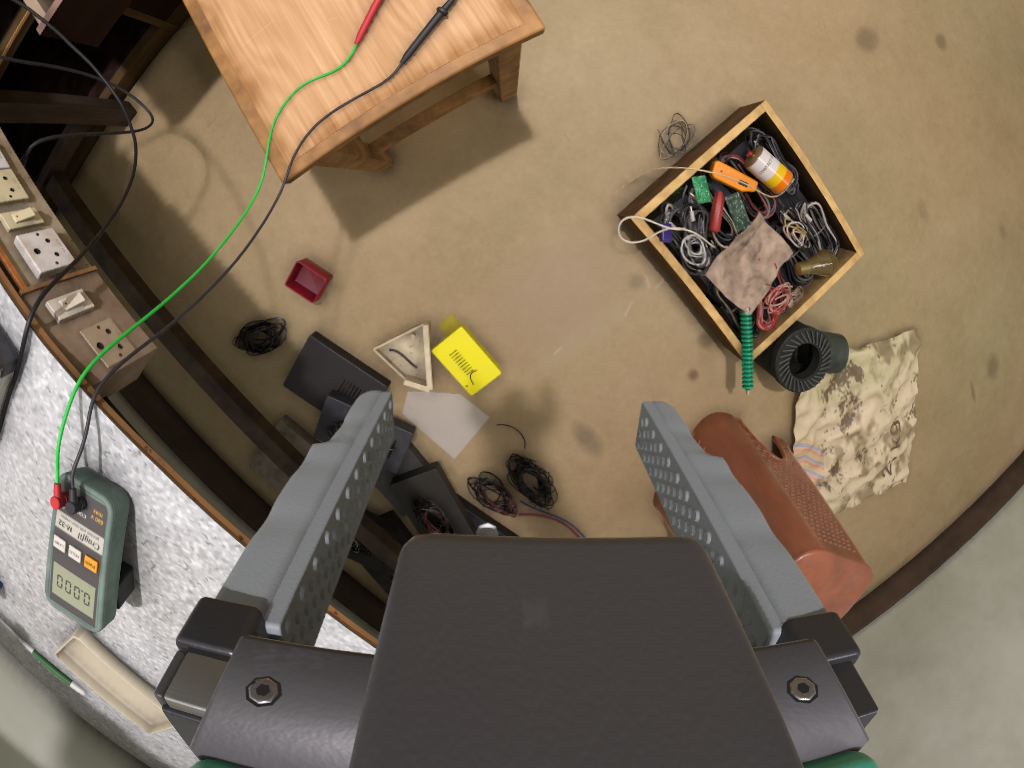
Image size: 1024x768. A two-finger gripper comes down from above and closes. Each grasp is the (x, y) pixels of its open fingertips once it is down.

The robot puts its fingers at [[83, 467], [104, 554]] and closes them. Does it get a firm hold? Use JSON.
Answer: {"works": false, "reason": "too_narrow"}

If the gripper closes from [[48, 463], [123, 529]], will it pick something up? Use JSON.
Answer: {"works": false, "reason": "blocked"}

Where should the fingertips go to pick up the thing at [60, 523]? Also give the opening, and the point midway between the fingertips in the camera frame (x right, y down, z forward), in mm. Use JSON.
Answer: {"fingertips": [[58, 488], [133, 535]], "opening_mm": 82, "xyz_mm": [-323, 99, 299]}

